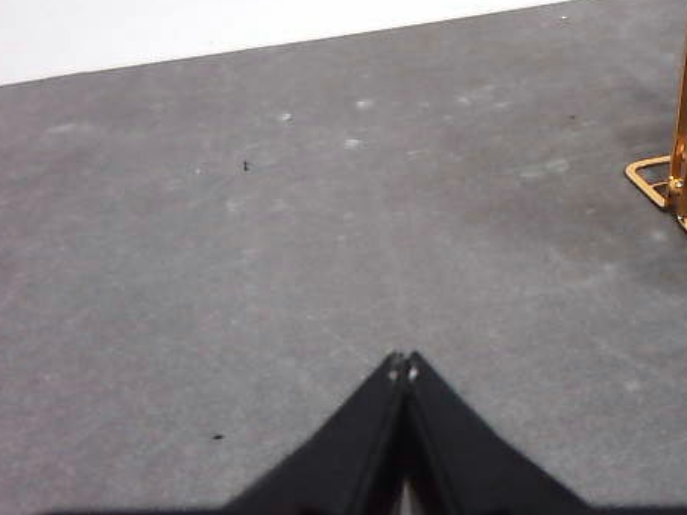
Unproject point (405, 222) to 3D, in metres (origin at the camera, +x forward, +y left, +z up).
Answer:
(0.396, -0.035, 0.020)

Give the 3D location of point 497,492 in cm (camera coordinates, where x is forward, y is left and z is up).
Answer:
(8.1, -1.8, -2.8)

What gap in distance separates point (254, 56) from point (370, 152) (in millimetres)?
265

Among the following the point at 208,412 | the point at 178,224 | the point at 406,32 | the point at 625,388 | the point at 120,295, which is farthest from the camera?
the point at 406,32

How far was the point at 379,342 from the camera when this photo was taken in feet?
1.037

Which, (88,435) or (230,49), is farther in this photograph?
(230,49)

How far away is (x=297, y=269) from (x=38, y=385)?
0.431ft

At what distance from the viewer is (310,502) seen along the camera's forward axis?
0.264 ft

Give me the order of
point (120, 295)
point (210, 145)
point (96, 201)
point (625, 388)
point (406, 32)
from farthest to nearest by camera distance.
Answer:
1. point (406, 32)
2. point (210, 145)
3. point (96, 201)
4. point (120, 295)
5. point (625, 388)

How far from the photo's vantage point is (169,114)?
1.921 ft

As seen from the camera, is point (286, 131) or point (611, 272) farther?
point (286, 131)

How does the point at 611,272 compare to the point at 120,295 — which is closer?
the point at 611,272

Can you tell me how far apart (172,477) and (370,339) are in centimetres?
10.1

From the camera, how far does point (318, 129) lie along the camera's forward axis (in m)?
0.521

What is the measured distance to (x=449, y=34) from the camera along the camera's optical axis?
664 millimetres

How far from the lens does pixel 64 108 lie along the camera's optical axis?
2.068ft

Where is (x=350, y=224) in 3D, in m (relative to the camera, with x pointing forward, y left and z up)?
(0.403, -0.004, 0.020)

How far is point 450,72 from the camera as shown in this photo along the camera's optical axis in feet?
1.912

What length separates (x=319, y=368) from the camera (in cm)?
30.9

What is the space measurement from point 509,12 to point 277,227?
421 millimetres

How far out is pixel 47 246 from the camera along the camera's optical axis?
433 millimetres

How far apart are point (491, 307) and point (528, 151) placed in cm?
16.3

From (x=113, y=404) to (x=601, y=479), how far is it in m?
0.203
